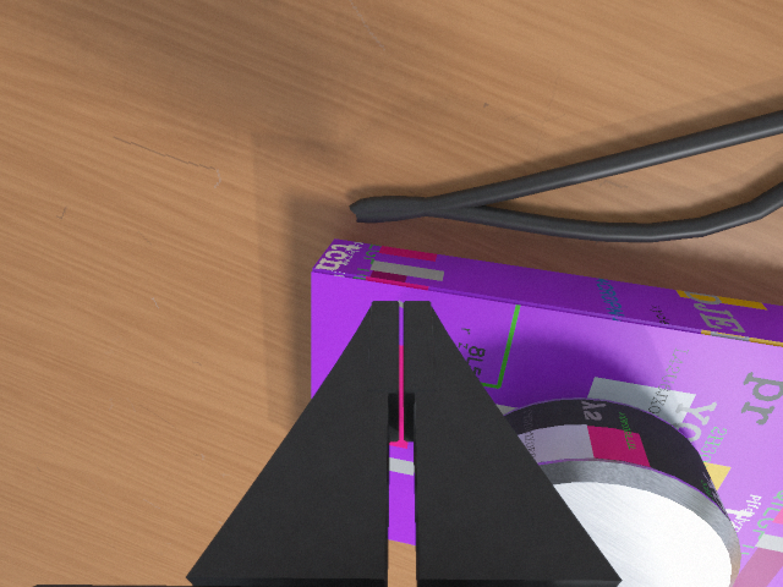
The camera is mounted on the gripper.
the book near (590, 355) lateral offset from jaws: 6 cm right
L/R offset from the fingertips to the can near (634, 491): 6 cm right
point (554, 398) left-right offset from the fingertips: 5 cm right
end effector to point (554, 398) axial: 1 cm
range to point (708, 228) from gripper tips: 10 cm
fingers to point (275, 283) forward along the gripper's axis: 6 cm
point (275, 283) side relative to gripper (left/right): left
